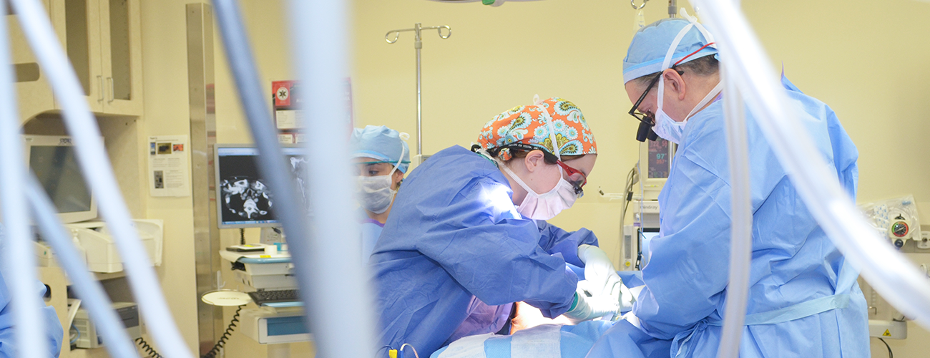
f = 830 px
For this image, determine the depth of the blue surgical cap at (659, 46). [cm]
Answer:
174.9 cm
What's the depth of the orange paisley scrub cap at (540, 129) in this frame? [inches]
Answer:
80.8 in
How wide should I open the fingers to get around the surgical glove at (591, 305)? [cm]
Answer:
9.1 cm
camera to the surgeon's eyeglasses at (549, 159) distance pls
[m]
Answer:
2.080 m
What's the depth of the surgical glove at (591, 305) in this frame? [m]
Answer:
1.919 m
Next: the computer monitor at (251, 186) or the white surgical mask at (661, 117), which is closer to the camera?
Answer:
The white surgical mask
